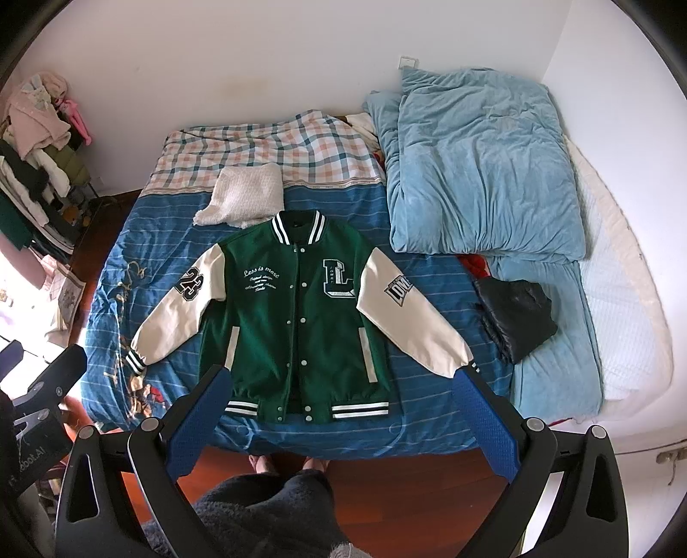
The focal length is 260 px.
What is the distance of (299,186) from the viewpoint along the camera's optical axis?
1018mm

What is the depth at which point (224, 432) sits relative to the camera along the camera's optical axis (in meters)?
0.586

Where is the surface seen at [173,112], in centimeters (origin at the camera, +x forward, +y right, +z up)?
(100.9, -98.8, 99.6)

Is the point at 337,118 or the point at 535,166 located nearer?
the point at 535,166

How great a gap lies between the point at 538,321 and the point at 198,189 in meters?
1.431

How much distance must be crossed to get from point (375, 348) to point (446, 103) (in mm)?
1096

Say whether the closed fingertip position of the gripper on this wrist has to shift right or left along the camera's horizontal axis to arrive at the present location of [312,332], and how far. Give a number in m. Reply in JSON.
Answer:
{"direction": "left", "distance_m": 0.100}

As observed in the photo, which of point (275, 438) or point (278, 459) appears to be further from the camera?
point (278, 459)

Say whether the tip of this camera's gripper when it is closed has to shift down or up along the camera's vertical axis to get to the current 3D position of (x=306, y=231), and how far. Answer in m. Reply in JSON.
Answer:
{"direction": "up", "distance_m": 0.230}

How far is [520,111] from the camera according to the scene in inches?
31.97

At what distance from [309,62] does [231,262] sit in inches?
40.85

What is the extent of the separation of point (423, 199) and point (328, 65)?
2.851 feet

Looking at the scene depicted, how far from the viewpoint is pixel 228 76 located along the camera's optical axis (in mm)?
914

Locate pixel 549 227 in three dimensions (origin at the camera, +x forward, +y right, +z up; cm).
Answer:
(74.5, 75.5, 22.2)

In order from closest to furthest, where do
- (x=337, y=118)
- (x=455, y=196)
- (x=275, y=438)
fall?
(x=275, y=438)
(x=455, y=196)
(x=337, y=118)

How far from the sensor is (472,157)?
0.849m

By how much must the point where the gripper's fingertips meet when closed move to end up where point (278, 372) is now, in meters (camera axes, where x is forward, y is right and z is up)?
(0.546, -0.185, -0.196)

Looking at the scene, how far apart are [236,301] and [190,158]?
850mm

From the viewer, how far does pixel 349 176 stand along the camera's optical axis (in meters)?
1.046

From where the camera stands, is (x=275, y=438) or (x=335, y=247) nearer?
(x=275, y=438)

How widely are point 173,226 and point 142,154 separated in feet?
3.245

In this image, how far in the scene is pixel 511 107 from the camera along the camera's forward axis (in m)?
0.822

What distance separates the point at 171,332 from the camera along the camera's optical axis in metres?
0.690

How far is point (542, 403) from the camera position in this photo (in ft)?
2.062

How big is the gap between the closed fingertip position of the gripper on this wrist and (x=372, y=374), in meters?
0.612

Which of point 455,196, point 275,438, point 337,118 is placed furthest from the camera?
point 337,118

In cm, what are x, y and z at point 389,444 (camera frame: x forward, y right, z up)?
(63.4, 12.1, -44.0)
